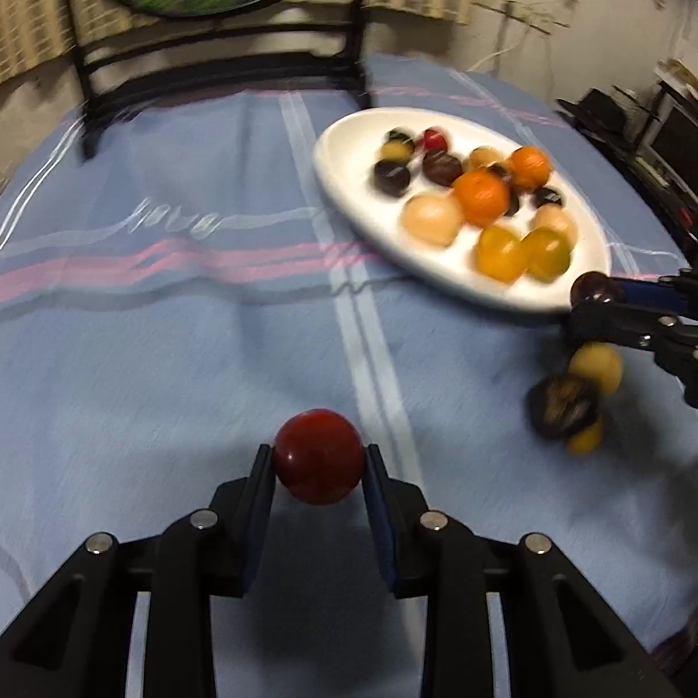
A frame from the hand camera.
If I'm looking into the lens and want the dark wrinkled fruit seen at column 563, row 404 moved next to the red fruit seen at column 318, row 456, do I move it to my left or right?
Right
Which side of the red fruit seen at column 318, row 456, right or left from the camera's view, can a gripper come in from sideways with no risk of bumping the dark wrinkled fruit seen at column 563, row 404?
Left
